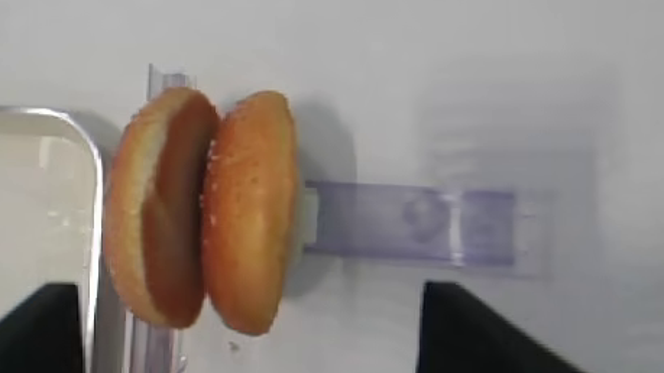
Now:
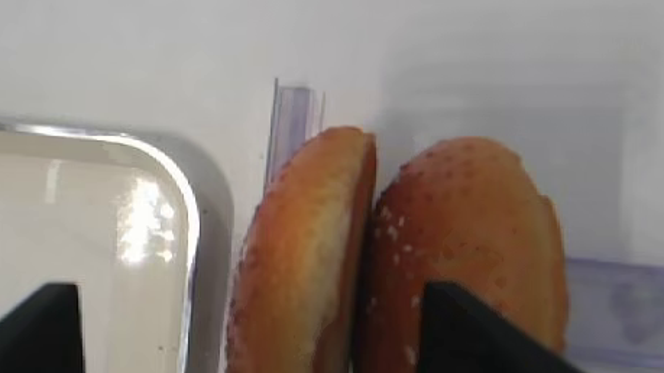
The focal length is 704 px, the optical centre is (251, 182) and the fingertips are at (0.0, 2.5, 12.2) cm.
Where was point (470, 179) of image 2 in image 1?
[249, 111]
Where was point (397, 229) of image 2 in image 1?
[211, 148]
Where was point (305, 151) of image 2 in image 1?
[151, 100]
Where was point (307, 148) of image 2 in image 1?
[153, 98]
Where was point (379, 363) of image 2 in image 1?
[202, 232]
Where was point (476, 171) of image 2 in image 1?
[253, 106]
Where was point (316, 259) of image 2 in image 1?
[141, 156]
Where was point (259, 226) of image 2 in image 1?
[119, 146]
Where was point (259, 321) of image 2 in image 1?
[113, 198]
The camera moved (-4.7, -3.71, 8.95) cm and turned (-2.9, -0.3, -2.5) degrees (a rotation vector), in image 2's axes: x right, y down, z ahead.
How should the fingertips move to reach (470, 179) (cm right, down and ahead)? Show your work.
Match in image 1: (249, 111)
Lens distortion: small
Corrected for the turn = (249, 111) rotated by (2.9, 0.3, 2.5) degrees = (257, 75)
Disparity in x = 257 - 470 = -213 px
Pixels from centre = 257 - 251 = 6 px
Depth = (focal length · move right - pixels from centre · move ahead) / disparity = (704 · (-4.7) - 6 · 8.95) / (-213) = (-3308.8 - 53.7) / (-213) = -3362.5 / (-213) = 15.8 cm
Right of the camera = (x - centre x) · depth / focal length = (470 - 251) · 15.8 / 704 = 4.9 cm
Down from the camera = (y - centre y) · depth / focal length = (179 - 182) · 15.8 / 704 = -0.1 cm
From the fingertips = (right, down, depth) - fingertips = (4.9, -0.1, 15.8) - (0.0, 2.5, 12.2) = (4.9, -2.6, 3.6) cm
Between the fingers? no
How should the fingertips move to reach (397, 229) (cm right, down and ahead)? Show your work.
Match in image 1: (211, 148)
Lens distortion: small
Corrected for the turn = (211, 148) rotated by (2.9, 0.3, 2.5) degrees = (217, 111)
Disparity in x = 217 - 397 = -180 px
Pixels from centre = 217 - 251 = -34 px
Depth = (focal length · move right - pixels from centre · move ahead) / disparity = (704 · (-4.7) - (-34) · 8.95) / (-180) = (-3308.8 - (-304.3)) / (-180) = -3004.5 / (-180) = 16.7 cm
Right of the camera = (x - centre x) · depth / focal length = (397 - 251) · 16.7 / 704 = 3.5 cm
Down from the camera = (y - centre y) · depth / focal length = (229 - 182) · 16.7 / 704 = 1.1 cm
From the fingertips = (right, down, depth) - fingertips = (3.5, 1.1, 16.7) - (0.0, 2.5, 12.2) = (3.5, -1.4, 4.5) cm
Between the fingers? no
